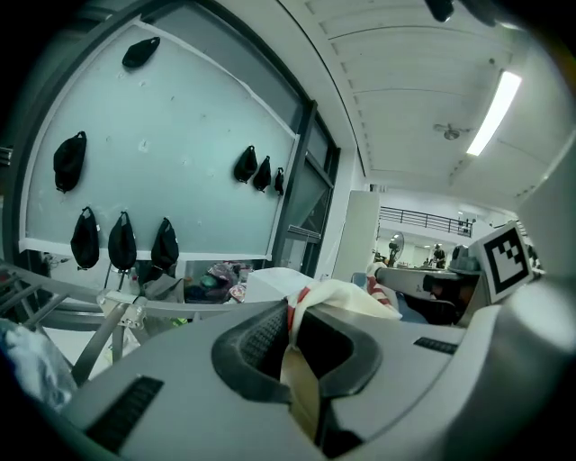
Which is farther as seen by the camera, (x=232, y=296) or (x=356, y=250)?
(x=356, y=250)

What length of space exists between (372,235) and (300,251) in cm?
99.9

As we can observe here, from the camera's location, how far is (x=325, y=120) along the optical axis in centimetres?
144.6

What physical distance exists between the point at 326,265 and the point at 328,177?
1196 millimetres

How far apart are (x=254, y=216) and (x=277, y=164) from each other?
0.505 meters

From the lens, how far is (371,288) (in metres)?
0.160

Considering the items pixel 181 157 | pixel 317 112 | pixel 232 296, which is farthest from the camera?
pixel 317 112

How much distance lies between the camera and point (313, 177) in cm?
158.4

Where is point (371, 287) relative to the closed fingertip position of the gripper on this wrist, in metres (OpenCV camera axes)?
(0.101, 0.023, 0.051)

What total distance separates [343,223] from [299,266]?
2.953 ft

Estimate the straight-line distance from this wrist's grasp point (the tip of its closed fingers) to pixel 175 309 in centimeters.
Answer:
20.9

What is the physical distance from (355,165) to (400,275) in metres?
2.226

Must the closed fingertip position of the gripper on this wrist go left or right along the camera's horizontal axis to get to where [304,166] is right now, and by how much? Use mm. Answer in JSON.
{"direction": "right", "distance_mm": 143}

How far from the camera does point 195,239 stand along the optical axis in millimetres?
700

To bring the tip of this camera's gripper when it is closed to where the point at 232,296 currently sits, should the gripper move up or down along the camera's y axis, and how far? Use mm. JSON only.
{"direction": "down", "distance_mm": 352}

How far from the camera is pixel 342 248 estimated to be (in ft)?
5.711

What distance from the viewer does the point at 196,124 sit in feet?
1.789

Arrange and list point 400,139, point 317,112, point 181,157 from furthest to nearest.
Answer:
1. point 400,139
2. point 317,112
3. point 181,157

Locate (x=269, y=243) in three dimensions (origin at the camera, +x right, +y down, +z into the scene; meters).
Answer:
(-0.185, 0.105, 1.188)

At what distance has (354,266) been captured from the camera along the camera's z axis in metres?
1.609

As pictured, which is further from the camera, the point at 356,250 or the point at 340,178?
the point at 340,178

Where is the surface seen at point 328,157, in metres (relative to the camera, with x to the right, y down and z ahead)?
(0.618, -1.202, 1.985)

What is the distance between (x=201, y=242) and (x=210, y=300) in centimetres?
41.5

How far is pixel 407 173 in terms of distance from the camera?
221.1 centimetres

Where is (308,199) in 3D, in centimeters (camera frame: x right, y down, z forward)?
(22.0, -40.0, 164.9)

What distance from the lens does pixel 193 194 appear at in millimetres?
642

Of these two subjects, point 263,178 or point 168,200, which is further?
point 263,178
